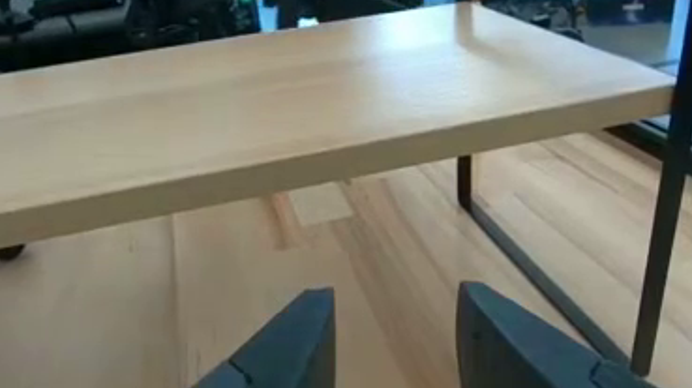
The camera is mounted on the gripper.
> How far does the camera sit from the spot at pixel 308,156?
Around 7.8 inches.
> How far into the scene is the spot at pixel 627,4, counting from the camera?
The camera is 140.4 inches from the spot at pixel 627,4.
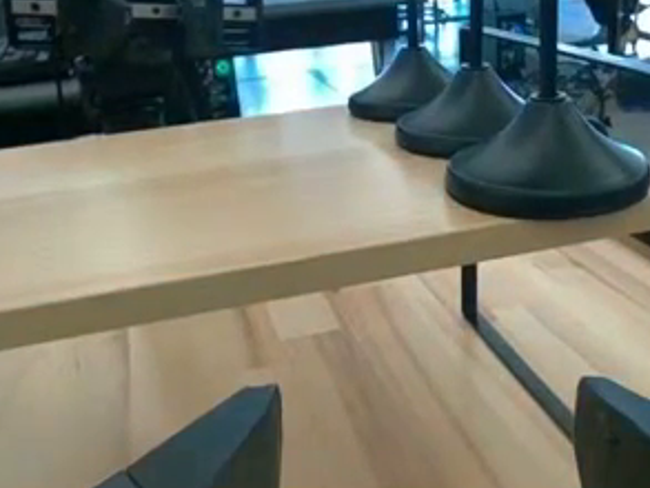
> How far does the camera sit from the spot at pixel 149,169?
Around 12.1 inches.
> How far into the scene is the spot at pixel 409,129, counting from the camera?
The camera is 12.1 inches from the spot at pixel 409,129.
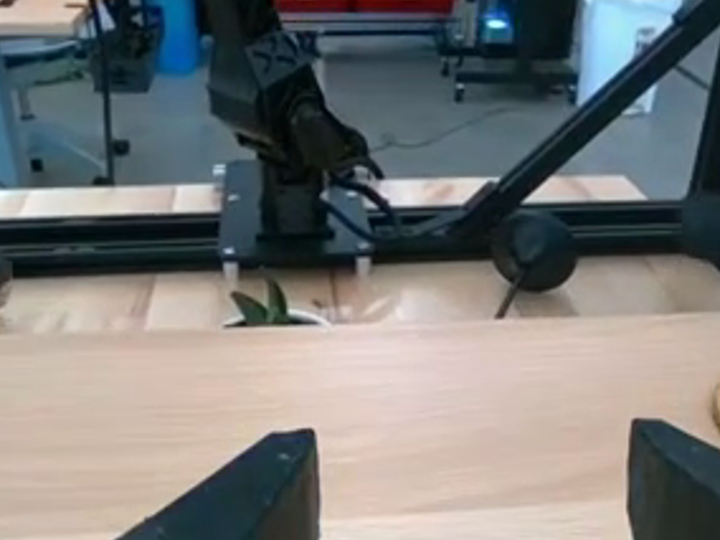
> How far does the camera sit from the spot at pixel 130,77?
Around 82.7 inches.
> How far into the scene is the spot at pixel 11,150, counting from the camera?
The camera is 93.2 inches from the spot at pixel 11,150.
